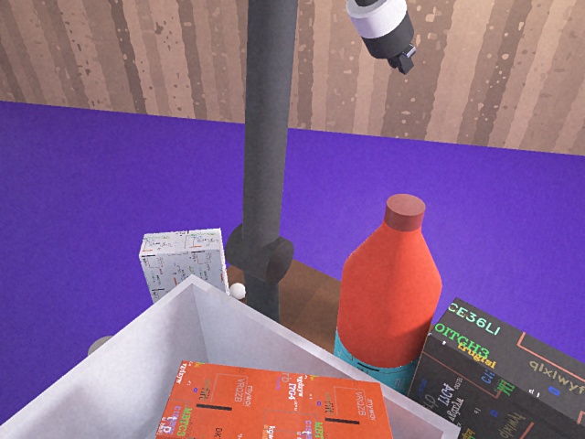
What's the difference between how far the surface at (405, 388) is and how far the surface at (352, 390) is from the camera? Looks like 3.8 in.
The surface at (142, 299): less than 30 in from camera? no
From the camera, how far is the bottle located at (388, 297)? It's 12.9 in away.
